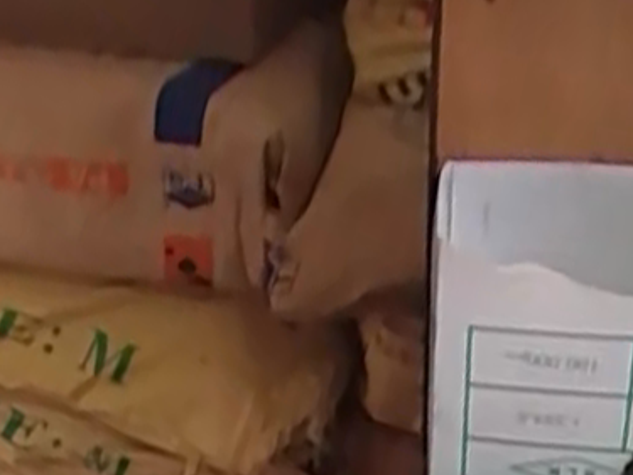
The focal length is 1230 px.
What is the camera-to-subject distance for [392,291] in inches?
39.96

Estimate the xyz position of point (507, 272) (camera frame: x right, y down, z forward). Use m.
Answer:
(0.076, 0.014, 0.496)

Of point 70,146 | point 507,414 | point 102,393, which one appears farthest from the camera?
point 102,393

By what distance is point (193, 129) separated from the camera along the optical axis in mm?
1017

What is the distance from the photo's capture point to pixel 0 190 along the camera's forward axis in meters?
1.054

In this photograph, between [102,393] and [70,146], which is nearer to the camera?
[70,146]

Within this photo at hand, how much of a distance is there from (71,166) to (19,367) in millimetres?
255

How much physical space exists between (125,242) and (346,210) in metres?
0.208

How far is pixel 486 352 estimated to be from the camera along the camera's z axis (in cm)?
51.4

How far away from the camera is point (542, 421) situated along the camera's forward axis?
0.523m

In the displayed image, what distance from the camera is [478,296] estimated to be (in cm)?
50.2

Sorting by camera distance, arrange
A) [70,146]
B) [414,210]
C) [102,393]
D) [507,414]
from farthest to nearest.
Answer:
1. [102,393]
2. [70,146]
3. [414,210]
4. [507,414]

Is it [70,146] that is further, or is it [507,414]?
[70,146]

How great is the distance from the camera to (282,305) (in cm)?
103.3

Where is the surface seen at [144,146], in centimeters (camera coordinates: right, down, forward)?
(-14.7, -7.8, 104.8)

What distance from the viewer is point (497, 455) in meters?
0.534

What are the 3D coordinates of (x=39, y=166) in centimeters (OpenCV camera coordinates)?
(-23.6, -6.1, 103.6)

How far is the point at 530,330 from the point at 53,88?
622 mm

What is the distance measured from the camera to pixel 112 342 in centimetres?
113.6

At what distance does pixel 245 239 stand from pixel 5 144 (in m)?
0.220

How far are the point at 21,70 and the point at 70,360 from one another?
0.959 ft

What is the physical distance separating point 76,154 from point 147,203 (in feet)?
0.269

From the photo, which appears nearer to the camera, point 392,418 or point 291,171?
point 291,171
